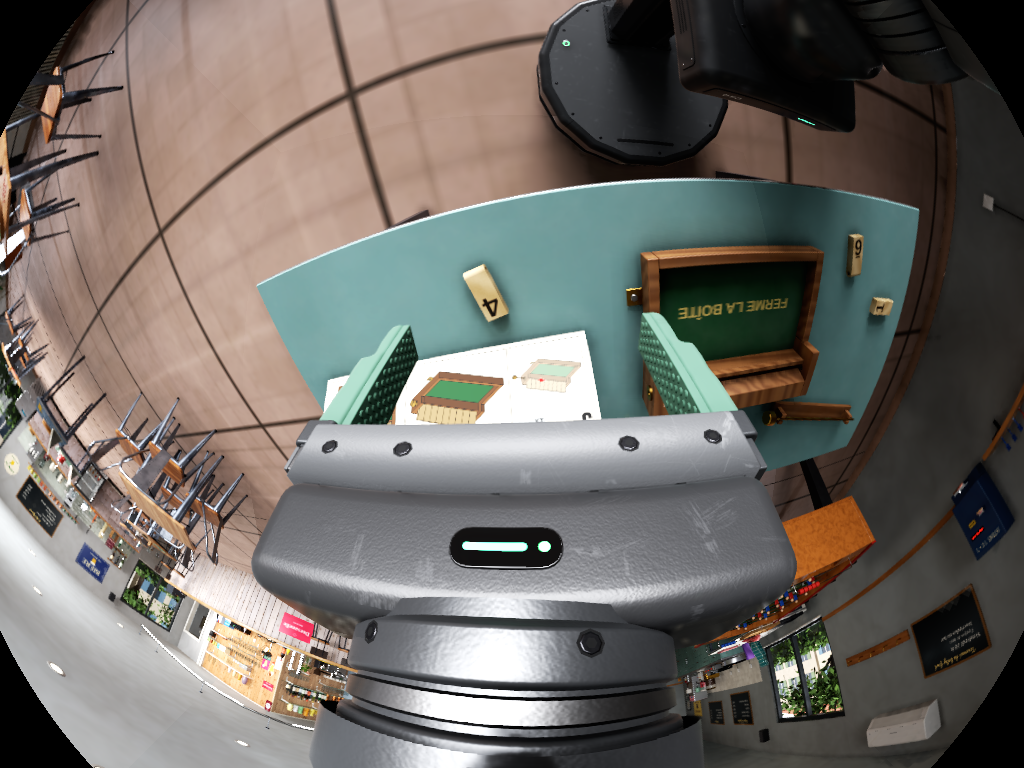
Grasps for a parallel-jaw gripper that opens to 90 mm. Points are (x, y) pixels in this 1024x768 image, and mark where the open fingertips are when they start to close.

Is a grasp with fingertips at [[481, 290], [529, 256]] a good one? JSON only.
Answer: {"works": false, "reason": "finger_hits_object"}

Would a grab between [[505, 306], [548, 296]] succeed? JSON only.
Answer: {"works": false, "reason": "finger_hits_object"}

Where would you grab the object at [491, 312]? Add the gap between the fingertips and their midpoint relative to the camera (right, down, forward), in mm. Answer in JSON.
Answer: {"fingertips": [[470, 299], [505, 284]], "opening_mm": 51, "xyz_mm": [-32, -118, 428]}

